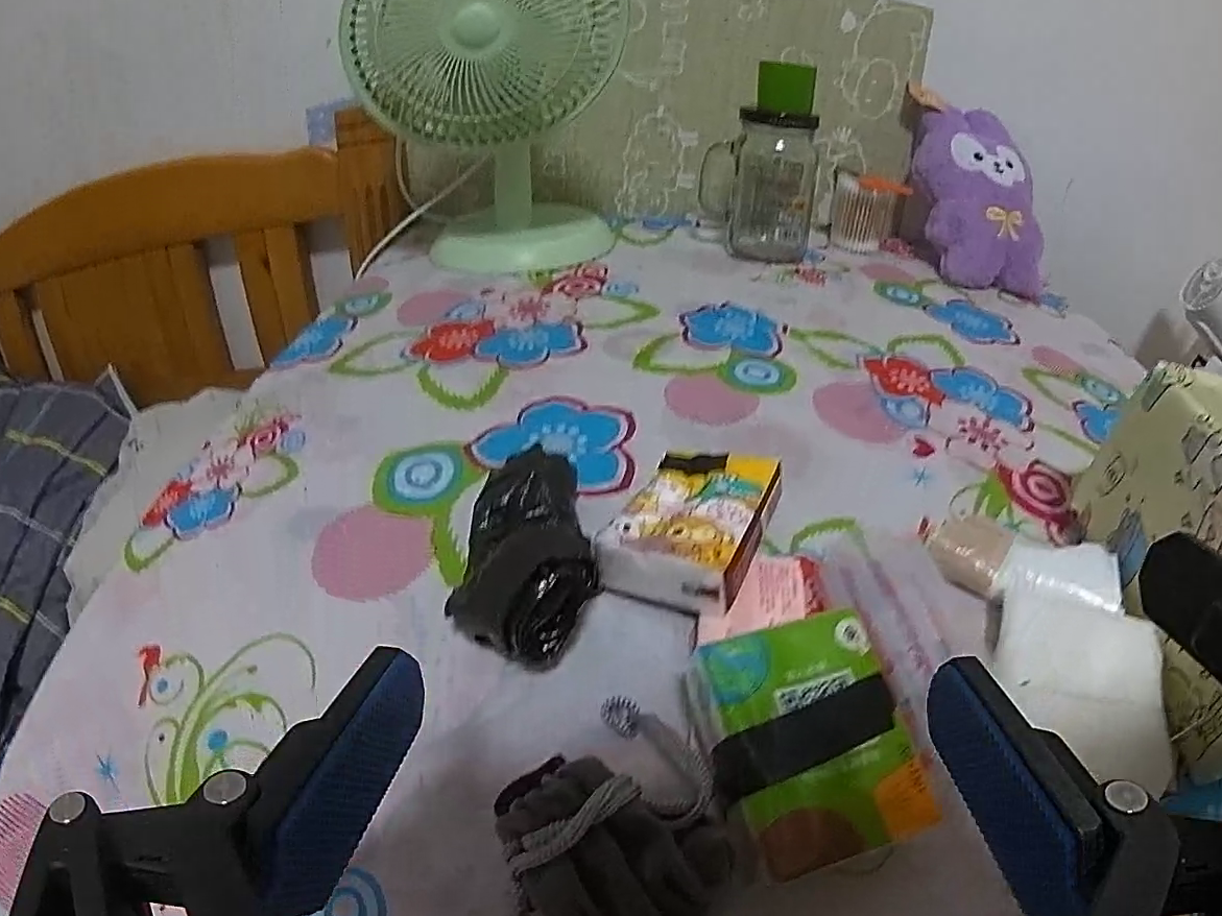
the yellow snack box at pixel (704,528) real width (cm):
5.3
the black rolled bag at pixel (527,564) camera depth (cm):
19.2
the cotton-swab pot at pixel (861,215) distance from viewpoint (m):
0.595
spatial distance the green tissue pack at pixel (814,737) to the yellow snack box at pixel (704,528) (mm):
88
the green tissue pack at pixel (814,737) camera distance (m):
0.162
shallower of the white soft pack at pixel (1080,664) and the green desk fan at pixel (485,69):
white soft pack
